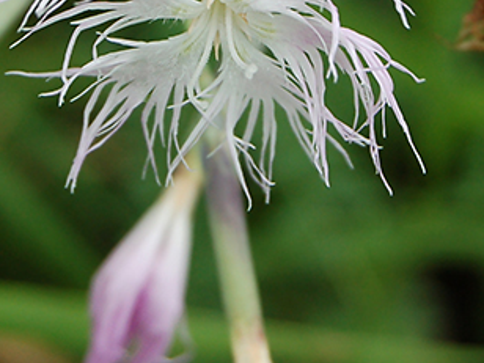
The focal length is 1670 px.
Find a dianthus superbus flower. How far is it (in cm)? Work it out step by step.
Position in the image: (223, 52)
Endpoints: (22, 27), (406, 71)
Size in the image = √((406 - 22)² + (71 - 27)²) = 387 px
True size ≈ 4.1 cm
Depth = focal length · true size / size in the image = 1670 · 4.1 / 387 = 17.7 cm
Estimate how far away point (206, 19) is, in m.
0.17
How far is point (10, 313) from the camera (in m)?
0.24
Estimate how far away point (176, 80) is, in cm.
18.4
